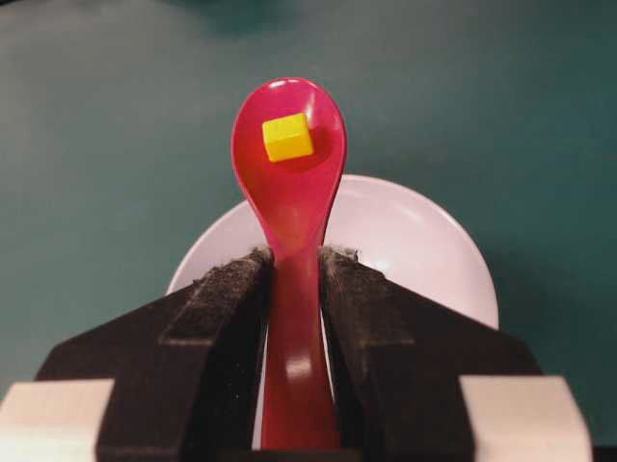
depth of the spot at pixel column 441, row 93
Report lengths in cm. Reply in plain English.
The spot at pixel column 441, row 93 has a depth from the camera of 41.1 centimeters.

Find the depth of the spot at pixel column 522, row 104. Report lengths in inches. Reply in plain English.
The spot at pixel column 522, row 104 sits 15.5 inches from the camera.

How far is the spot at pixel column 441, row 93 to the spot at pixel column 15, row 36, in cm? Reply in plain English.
The direct distance between the spot at pixel column 441, row 93 and the spot at pixel column 15, row 36 works out to 38.0 centimeters.

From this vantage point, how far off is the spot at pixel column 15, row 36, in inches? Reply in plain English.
The camera is separated from the spot at pixel column 15, row 36 by 21.7 inches.

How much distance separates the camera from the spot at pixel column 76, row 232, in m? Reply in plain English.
The spot at pixel column 76, row 232 appears at a camera distance of 0.413 meters.

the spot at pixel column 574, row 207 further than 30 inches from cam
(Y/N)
N

